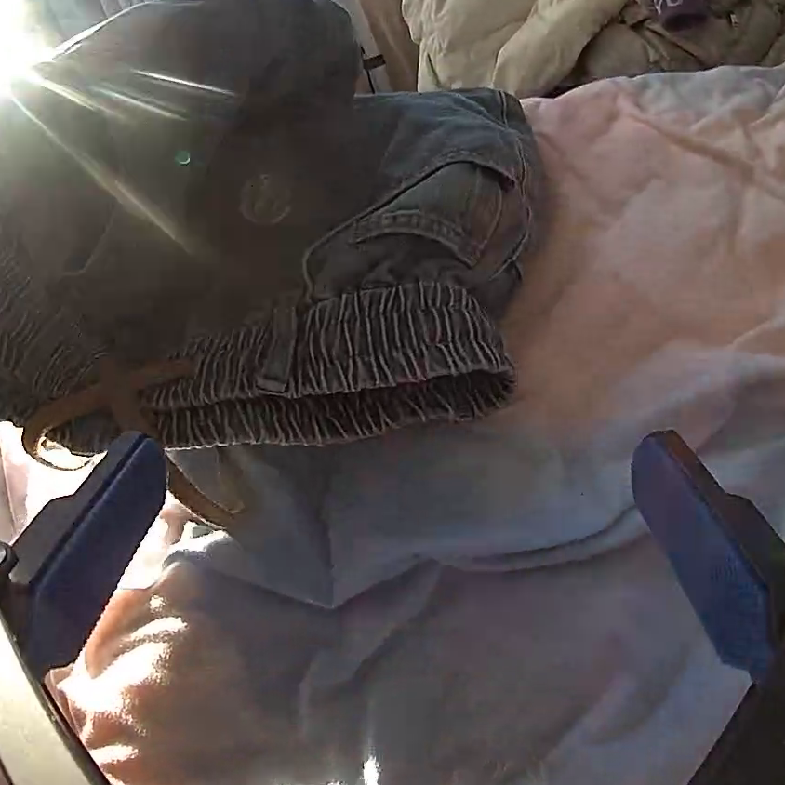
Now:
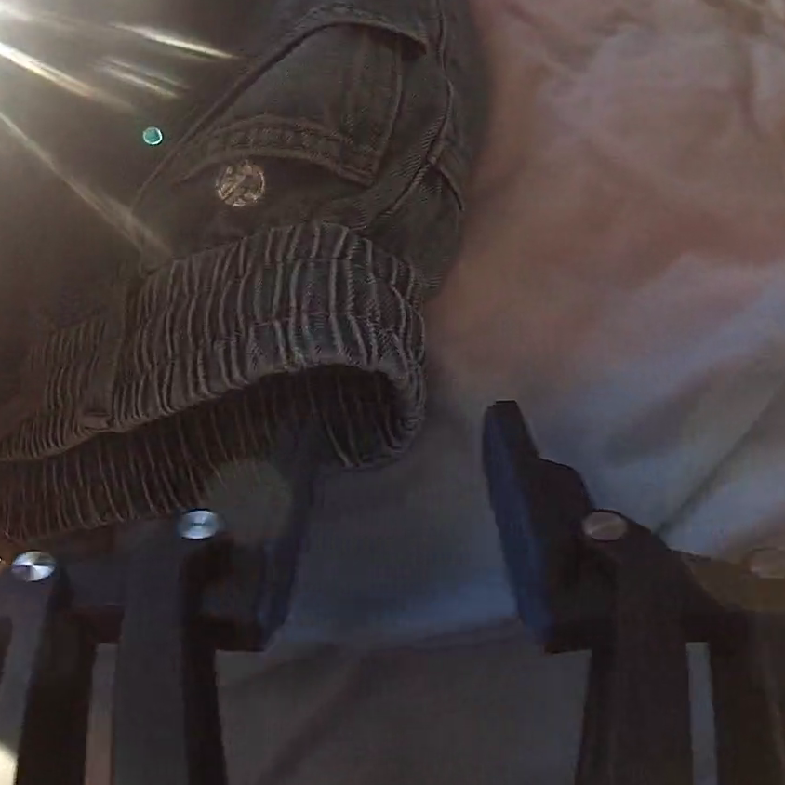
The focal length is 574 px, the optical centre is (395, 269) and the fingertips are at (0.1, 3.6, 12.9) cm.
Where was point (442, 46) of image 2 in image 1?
[524, 183]
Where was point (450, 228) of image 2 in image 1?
[514, 307]
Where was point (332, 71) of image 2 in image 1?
[461, 190]
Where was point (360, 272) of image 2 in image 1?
[480, 319]
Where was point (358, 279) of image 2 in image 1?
[481, 322]
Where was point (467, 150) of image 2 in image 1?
[532, 258]
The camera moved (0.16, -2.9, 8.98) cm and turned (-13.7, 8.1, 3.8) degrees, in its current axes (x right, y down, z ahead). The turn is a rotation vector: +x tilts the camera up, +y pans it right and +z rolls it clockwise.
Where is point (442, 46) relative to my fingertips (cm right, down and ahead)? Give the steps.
In image 1: (524, 183)
Lens distortion: too large to triangulate
Depth: about 19.1 cm
Right of the camera: about 1.7 cm
Down from the camera: about -7.9 cm
Offset = (right, down, depth) - fingertips = (1.7, -7.9, 19.1) - (0.1, 3.6, 12.9) = (1.6, -11.5, 6.2) cm
Would closing now pinch that exact spot? no
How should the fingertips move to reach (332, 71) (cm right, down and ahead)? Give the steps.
In image 1: (461, 190)
Lens distortion: too large to triangulate
Depth: about 16.7 cm
Right of the camera: about -1.9 cm
Down from the camera: about -6.1 cm
Offset = (right, down, depth) - fingertips = (-1.9, -6.1, 16.7) - (0.1, 3.6, 12.9) = (-2.0, -9.7, 3.8) cm
Would closing now pinch that exact spot? no
